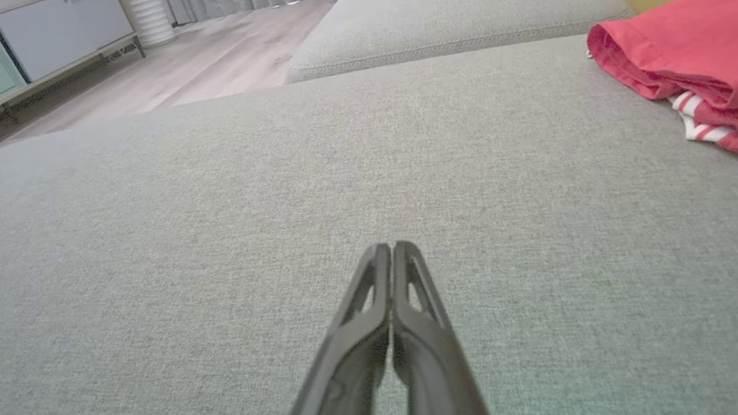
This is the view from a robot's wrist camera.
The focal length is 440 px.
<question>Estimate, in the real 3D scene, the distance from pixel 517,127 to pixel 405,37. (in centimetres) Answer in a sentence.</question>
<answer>The segment joining pixel 517,127 and pixel 405,37 has a length of 44.5 cm.</answer>
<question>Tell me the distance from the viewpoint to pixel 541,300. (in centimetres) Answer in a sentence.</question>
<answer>The scene depth at pixel 541,300 is 17.3 cm.</answer>
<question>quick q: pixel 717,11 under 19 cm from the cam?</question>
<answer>No</answer>
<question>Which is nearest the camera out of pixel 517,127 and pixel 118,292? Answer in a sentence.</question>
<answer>Between pixel 517,127 and pixel 118,292, the one closer to the camera is pixel 118,292.</answer>
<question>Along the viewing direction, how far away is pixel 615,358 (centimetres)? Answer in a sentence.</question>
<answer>In camera coordinates, pixel 615,358 has a depth of 15.1 cm.</answer>
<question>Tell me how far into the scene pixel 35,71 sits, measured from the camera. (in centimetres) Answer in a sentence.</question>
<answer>Measured from the camera, pixel 35,71 is 222.3 cm away.</answer>
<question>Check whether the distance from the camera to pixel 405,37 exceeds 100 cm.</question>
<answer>No</answer>
